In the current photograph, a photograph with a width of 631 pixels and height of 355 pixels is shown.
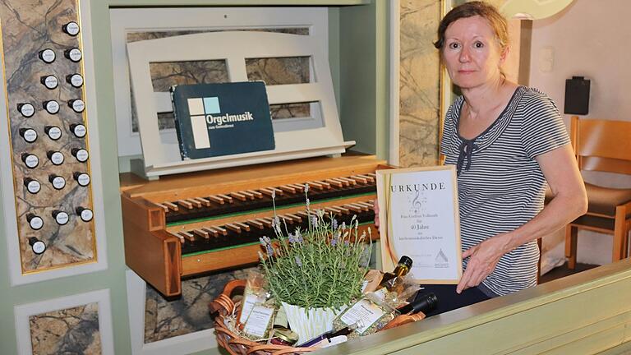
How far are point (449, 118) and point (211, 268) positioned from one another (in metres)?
0.97

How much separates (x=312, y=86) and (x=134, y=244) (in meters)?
1.10

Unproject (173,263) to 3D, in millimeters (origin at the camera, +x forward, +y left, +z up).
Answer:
(2568, 460, -279)

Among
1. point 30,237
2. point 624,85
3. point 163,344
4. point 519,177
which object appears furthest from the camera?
point 624,85

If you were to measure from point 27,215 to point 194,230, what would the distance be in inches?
22.2

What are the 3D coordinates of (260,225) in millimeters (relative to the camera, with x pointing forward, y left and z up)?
(2822, 195, -172)

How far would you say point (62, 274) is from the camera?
2.79 meters

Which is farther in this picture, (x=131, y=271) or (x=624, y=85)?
(x=624, y=85)

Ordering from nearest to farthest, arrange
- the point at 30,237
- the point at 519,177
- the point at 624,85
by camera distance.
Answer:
the point at 519,177
the point at 30,237
the point at 624,85

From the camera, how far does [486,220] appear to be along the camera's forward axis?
7.23 ft

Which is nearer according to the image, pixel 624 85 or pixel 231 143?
pixel 231 143

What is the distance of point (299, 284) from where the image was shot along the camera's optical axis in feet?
5.32

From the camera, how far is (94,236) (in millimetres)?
2832

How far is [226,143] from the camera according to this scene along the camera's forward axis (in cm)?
313

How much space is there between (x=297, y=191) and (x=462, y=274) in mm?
1022

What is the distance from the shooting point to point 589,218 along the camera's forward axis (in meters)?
4.54

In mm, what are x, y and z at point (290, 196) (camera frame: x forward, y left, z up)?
(2984, 95, -73)

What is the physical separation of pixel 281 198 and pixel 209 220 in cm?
31

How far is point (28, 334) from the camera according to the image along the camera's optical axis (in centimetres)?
275

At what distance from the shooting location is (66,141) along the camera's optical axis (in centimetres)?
274

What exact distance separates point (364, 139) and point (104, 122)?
1209 mm

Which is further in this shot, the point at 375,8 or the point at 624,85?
the point at 624,85

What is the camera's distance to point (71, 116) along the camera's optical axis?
274 centimetres
